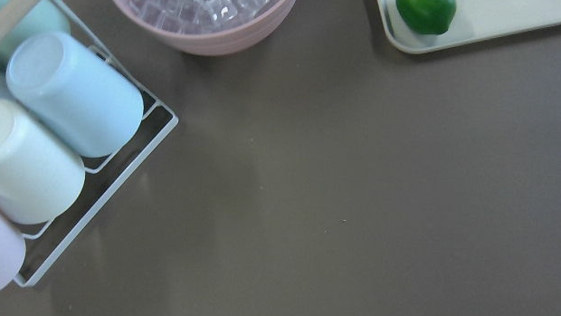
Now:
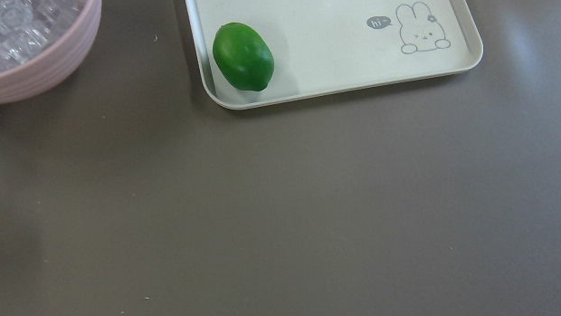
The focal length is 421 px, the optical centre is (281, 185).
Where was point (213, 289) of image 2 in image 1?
[401, 214]
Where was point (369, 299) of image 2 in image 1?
[548, 228]
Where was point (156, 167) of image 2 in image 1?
[346, 108]
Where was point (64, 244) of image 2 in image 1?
[274, 174]
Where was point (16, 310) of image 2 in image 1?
[241, 225]
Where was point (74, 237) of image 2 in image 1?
[282, 168]
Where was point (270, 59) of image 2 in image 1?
[453, 2]
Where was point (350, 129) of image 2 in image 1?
[526, 68]
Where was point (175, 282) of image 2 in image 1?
[367, 207]
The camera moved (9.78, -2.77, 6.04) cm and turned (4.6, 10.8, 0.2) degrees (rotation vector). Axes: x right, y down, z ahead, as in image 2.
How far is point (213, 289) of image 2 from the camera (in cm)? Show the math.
Match in image 1: (401, 214)
Lens distortion: small
Without the rotation = (401, 214) rotated by (-4.6, -10.8, -0.2) degrees = (319, 246)
Shift in x = 319 - 213 = 106 px
Pixels from centre = 319 - 281 = 38 px
Depth = (focal length · move right - pixels from centre · move ahead) / shift = (421 · 9.78 - 38 · 6.04) / 106 = (4117.38 - 229.52) / 106 = 3887.86 / 106 = 36.7 cm
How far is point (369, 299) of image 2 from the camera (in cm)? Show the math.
Match in image 1: (548, 228)
Lens distortion: small
Without the rotation = (548, 228) rotated by (-4.6, -10.8, -0.2) degrees = (450, 256)
Shift in x = 450 - 369 = 81 px
Pixels from centre = 450 - 281 = 169 px
Depth = (focal length · move right - pixels from centre · move ahead) / shift = (421 · 9.78 - 169 · 6.04) / 81 = (4117.38 - 1020.76) / 81 = 3096.62 / 81 = 38.2 cm
